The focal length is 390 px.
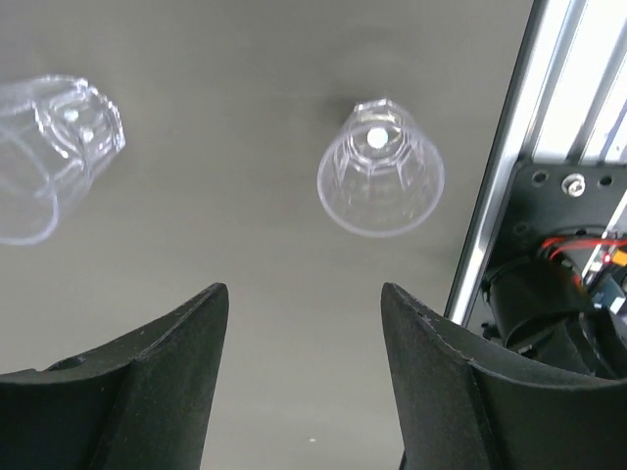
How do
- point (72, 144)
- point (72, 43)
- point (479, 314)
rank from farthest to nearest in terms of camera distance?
point (479, 314)
point (72, 144)
point (72, 43)

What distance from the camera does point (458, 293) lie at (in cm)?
32.0

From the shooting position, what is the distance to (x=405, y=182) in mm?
269

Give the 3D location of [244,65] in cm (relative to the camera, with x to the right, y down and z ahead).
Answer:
(-4.3, -10.8, 23.8)

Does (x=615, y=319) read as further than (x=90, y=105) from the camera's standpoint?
No

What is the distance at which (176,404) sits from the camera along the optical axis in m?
0.09

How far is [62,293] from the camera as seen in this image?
0.39m

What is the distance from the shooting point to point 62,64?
25.0 centimetres

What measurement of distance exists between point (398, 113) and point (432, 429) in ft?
0.66

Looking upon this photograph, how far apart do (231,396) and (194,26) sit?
0.39 m

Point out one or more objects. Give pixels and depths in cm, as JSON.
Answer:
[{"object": "aluminium rail", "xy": [549, 117], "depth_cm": 23.4}]

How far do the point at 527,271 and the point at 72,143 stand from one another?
0.34 meters

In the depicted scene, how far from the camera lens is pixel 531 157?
25.0cm

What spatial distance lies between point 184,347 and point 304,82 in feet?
0.63

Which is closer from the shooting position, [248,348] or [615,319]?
[615,319]

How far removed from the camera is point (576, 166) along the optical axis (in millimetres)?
245

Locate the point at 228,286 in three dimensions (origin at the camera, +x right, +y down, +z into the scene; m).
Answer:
(-0.077, 0.044, 0.351)

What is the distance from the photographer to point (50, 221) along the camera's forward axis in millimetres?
217
